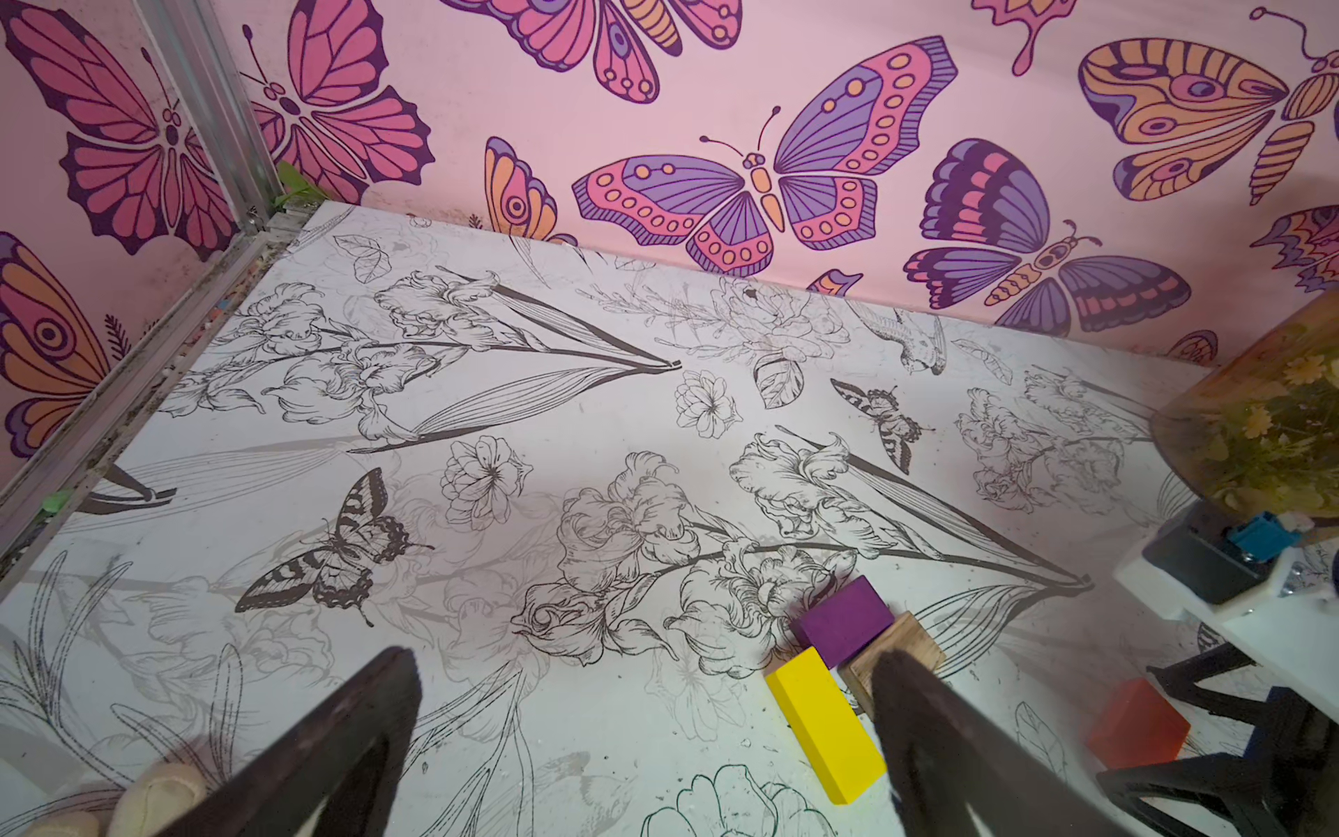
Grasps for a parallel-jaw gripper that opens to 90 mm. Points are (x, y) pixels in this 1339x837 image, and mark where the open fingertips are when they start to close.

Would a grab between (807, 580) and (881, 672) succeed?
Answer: Yes

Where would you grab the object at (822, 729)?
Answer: [[794, 595], [870, 708]]

